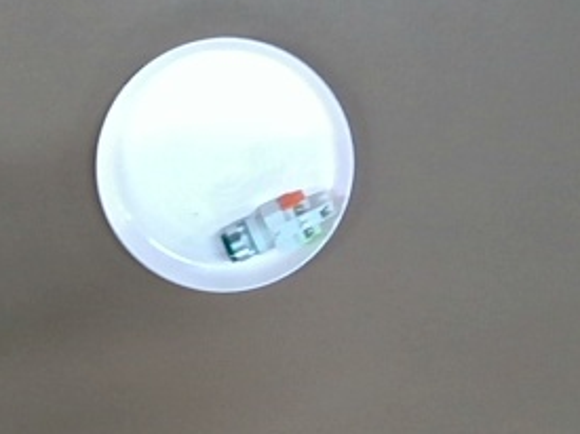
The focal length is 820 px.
Q1. Along the viewing direction, how far away is the pink-white plate @ [192, 142]? No need to be exact. Use a full sentence. Don't guess: give "N/A" if it isn't shown.
A1. Relative to the camera, the pink-white plate @ [192, 142] sits at a depth of 60 cm.

Q2. Can you tell how far the surface at [9, 55] is from the camera? No need to be exact. Use a full sentence.
A2. Seen from the camera, the surface at [9, 55] lies at a depth of 57 cm.

Q3. Taking 100 cm as the threshold, is the surface at [123, 255] beyond it from the camera? (yes/no)
A3. No.

